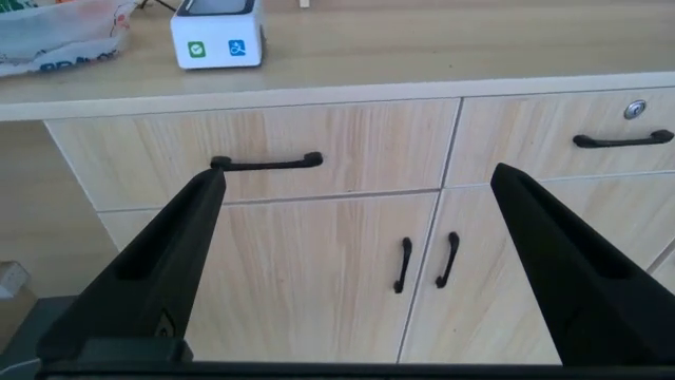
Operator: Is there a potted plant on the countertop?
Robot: No, there isn't.
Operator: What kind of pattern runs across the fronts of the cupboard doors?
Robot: Pale wood grain
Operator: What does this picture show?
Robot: A gripper's two black fingers reach towards a pale wooden counter with drawers and cupboard doors, with a small white device and a plastic bag on top.
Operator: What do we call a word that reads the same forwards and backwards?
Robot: A word that reads the same both ways is called a palindrome.
Operator: Which is nearer in depth, pixel (119, 50) or the scanner seen at (217, 38)?
Robot: The scanner seen at (217, 38) is nearer.
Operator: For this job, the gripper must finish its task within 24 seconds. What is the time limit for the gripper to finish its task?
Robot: The time limit is 24 seconds.
